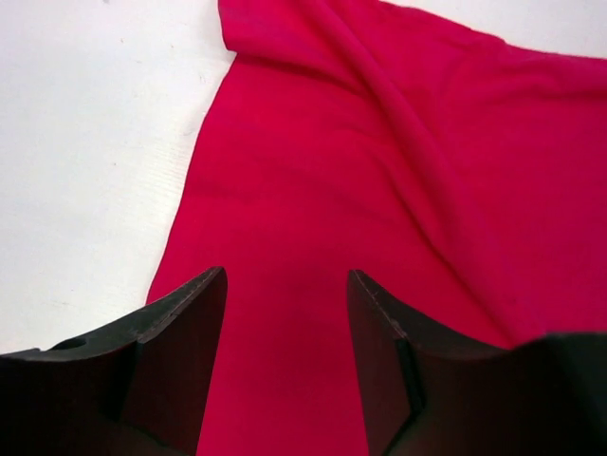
With respect to the gripper tips, the lateral displacement of the red cloth at pixel [412, 149] is 3.1 inches to the right.
The gripper's remaining advance to be level with the red cloth at pixel [412, 149] is 4.6 inches.
